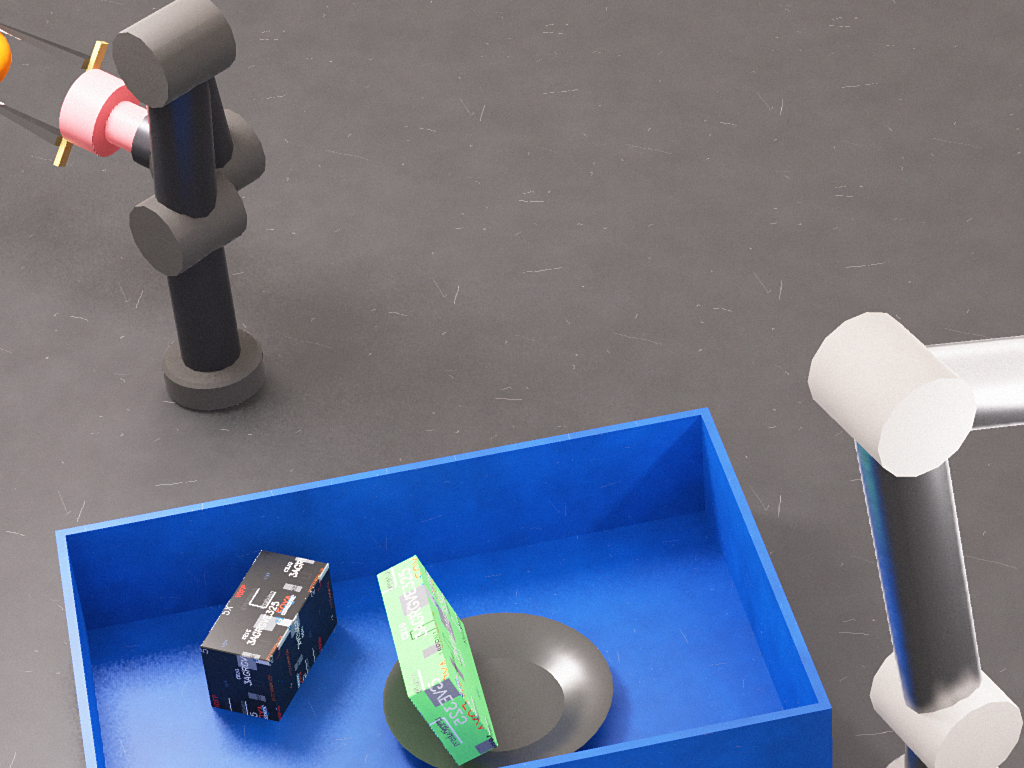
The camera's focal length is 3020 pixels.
**Please give distance of the box at (436, 661) from pixel (382, 497).**
0.8 ft

**Would the plate at (521, 689) be more than 7 ft from the camera in this shot? (Y/N)**
Y

**Check whether the distance from the camera to pixel (255, 228) exceeds 20 ft. (Y/N)**
N

**What is the direct line distance between pixel (490, 497) and the plate at (521, 689)?**
0.7 ft

**Which has the larger distance to the camera, the box at (436, 661) or pixel (754, 1)?**
pixel (754, 1)

